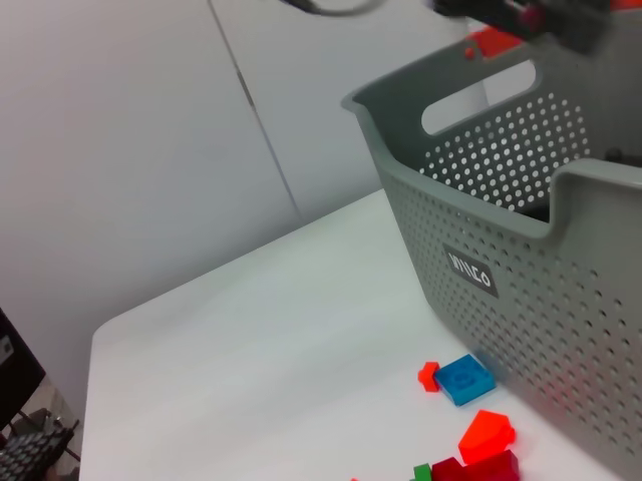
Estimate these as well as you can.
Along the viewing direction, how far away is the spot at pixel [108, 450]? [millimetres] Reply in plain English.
The range from the camera to the spot at pixel [108, 450] is 499 millimetres.
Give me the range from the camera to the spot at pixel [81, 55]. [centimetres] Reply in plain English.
From the lens, the spot at pixel [81, 55] is about 67.3 centimetres away.
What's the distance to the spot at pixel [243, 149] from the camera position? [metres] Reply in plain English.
Relative to the camera, the spot at pixel [243, 149] sits at a depth of 0.757 metres.
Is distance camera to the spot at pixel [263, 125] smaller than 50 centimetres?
no
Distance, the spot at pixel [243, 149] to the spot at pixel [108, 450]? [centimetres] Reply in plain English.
The spot at pixel [243, 149] and the spot at pixel [108, 450] are 39.2 centimetres apart.
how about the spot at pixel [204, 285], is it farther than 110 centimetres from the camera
no
